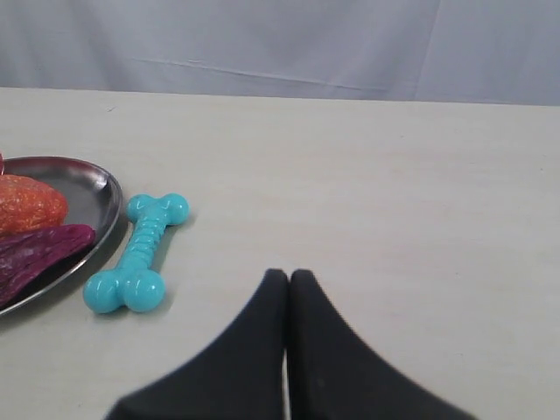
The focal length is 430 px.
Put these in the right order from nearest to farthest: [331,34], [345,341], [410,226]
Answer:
[345,341] < [410,226] < [331,34]

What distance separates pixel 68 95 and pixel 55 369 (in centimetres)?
53.3

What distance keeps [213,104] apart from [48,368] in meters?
0.45

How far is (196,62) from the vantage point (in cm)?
101.1

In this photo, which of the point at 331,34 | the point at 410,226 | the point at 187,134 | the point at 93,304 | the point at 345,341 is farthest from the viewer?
the point at 331,34

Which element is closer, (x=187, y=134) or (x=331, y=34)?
(x=187, y=134)

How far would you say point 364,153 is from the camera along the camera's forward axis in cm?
53.1

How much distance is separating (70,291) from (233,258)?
0.445 feet

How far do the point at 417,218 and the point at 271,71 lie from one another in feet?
2.26

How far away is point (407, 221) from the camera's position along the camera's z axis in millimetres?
421

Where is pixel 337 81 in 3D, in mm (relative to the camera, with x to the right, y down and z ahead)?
(137, -260, 1013)

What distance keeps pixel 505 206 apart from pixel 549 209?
0.136 ft

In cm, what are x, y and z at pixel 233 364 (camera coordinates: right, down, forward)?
(-0.7, 2.7, 6.9)

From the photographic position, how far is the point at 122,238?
16.21 inches

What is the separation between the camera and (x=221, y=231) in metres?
0.41

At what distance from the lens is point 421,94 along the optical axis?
98.1 centimetres

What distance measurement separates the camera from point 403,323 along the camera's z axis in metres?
0.32

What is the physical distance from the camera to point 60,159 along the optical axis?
500mm

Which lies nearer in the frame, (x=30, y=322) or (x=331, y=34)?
(x=30, y=322)

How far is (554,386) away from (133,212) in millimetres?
359

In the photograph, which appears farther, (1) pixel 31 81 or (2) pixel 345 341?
(1) pixel 31 81

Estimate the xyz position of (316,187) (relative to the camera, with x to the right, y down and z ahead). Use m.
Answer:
(0.041, -0.005, 0.472)

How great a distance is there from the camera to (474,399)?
275mm
